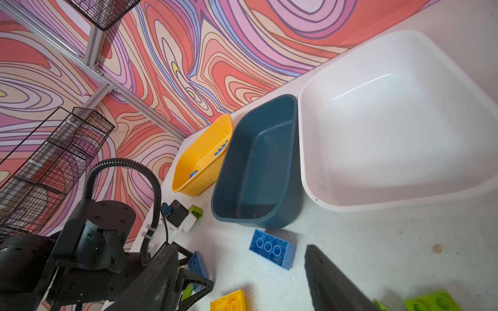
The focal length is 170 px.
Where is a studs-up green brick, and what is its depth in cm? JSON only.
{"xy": [438, 300], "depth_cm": 13.9}
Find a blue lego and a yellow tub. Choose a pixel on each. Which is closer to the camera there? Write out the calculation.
Blue lego: at (274, 248), depth ~ 24.8 cm
Yellow tub: at (203, 157), depth ~ 59.8 cm
Depths: 24.8 < 59.8
Closer to the camera: blue lego
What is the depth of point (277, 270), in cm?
25.2
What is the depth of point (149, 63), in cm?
63.2
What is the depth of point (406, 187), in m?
0.199
